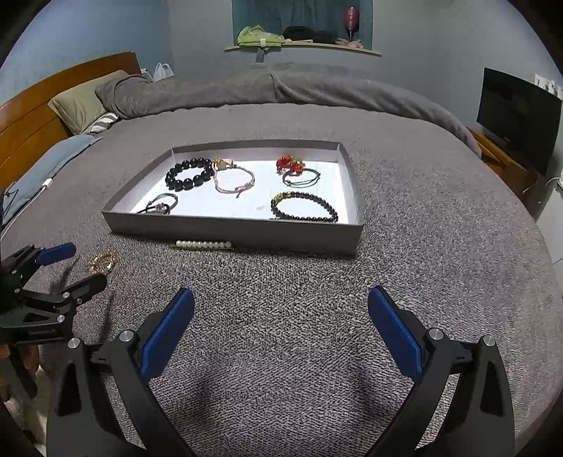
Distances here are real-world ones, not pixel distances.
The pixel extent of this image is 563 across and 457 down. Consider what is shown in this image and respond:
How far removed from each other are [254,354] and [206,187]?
226 millimetres

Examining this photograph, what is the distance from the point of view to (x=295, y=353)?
0.461 feet

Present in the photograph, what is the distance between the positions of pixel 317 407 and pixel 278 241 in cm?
13.9

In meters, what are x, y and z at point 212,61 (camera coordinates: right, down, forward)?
(-0.726, -1.861, 1.764)

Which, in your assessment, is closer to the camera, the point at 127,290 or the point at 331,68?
the point at 127,290

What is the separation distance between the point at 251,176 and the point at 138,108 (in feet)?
3.38

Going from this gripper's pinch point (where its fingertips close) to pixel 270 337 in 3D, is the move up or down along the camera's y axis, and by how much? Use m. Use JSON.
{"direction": "down", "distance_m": 0.044}

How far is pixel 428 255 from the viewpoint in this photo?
17.7 centimetres

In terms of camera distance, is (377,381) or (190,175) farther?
(190,175)

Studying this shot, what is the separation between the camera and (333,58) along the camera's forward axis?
1.63 meters

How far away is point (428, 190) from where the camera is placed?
0.26 m

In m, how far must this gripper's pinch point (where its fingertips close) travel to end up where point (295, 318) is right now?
0.04

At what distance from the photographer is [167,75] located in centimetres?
156.5

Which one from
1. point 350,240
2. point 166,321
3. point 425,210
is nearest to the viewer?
point 166,321

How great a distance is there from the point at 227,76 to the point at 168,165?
777mm

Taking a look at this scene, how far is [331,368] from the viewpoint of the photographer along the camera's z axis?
0.13m

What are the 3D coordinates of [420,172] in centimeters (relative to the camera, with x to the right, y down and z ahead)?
(23.7, -9.7, 29.7)

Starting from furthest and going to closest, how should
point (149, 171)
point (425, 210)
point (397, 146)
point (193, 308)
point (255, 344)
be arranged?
point (397, 146)
point (149, 171)
point (425, 210)
point (255, 344)
point (193, 308)

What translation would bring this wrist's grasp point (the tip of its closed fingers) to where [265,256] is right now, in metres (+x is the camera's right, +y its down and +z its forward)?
(-0.013, -0.013, 0.061)

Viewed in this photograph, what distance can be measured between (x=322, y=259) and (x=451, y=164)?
39.4cm

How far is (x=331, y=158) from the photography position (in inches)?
12.37

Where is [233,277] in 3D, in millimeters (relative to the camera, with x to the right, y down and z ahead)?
(-38, 39, 177)

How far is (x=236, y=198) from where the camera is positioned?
0.26 metres

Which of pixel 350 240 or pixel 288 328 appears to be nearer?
pixel 288 328

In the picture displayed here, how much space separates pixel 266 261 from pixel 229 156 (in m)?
0.22

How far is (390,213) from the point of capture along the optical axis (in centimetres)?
22.3

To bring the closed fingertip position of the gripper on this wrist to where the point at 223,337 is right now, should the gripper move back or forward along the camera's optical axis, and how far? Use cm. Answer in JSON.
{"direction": "forward", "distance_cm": 1.9}
